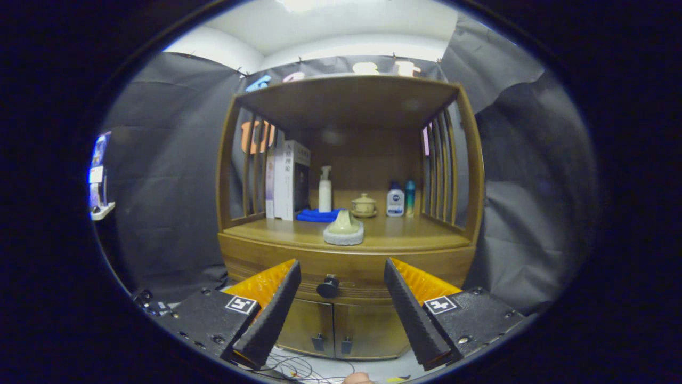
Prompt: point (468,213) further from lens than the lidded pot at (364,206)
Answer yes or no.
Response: no

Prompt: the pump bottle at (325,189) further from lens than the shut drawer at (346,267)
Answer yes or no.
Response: yes

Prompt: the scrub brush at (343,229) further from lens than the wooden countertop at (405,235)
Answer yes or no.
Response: no

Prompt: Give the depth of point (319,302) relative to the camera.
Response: 28.0 centimeters

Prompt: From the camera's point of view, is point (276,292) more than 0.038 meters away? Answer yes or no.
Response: yes

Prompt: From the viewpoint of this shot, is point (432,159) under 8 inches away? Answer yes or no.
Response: no

